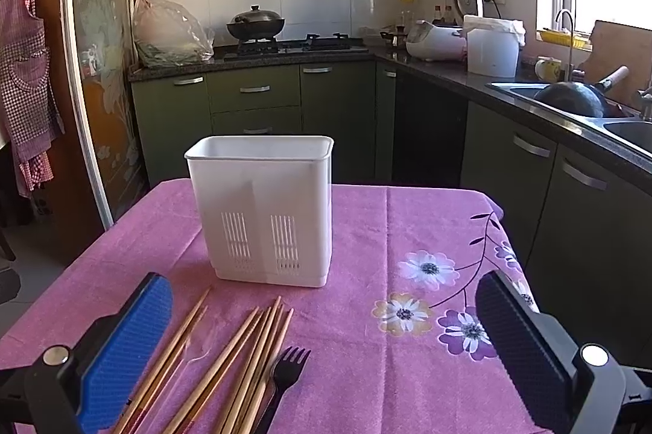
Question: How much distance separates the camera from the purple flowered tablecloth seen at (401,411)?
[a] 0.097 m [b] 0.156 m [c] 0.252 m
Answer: c

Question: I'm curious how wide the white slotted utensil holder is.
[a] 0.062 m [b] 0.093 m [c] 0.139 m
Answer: c

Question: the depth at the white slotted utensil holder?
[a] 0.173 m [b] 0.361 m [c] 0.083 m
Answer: b

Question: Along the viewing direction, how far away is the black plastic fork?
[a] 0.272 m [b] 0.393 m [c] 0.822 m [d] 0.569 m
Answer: a

